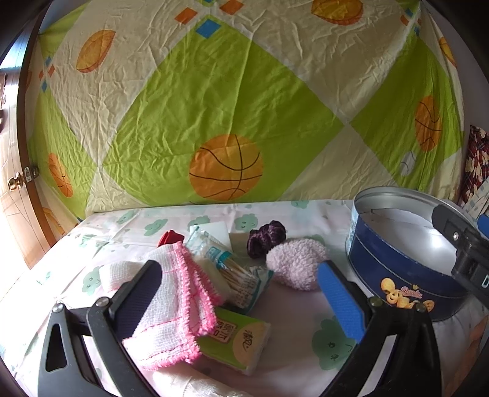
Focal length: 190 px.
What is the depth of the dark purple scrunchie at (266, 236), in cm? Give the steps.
Actual span ≈ 5.6 cm
Edge pixels: (246, 248), (286, 230)
Span in pixels = √((286 - 246)² + (248 - 230)²) = 44 px
Distance = focal length · actual span / span in pixels = 190 · 5.6 / 44 = 24.2 cm
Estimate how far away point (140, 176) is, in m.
0.369
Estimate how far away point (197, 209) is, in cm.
41.0
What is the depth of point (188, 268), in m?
0.145
